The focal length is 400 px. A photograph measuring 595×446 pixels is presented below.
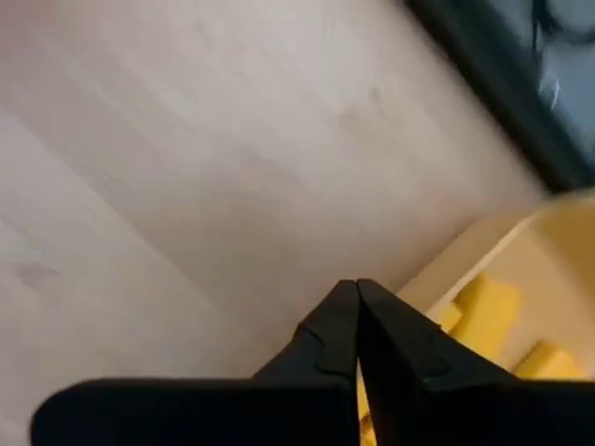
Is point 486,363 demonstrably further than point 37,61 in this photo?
No

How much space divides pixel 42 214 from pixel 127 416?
0.156 meters

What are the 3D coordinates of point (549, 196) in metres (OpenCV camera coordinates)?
(0.125, -0.013, 0.190)

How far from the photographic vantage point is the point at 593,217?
16.4 cm

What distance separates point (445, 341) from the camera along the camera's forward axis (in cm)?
6.8

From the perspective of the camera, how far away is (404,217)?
182 mm

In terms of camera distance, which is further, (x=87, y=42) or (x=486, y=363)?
(x=87, y=42)

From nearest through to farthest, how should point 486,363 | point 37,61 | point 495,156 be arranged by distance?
1. point 486,363
2. point 37,61
3. point 495,156

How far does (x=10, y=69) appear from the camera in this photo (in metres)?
0.158

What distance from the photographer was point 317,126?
0.174 metres

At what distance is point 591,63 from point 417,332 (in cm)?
19.7

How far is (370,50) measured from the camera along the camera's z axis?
17.4cm

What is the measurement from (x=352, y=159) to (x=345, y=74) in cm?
3.7

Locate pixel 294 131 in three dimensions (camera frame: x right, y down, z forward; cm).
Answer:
(-0.1, -3.9, 17.3)

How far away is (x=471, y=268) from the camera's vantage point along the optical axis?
140mm

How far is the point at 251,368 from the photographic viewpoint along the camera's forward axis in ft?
0.589
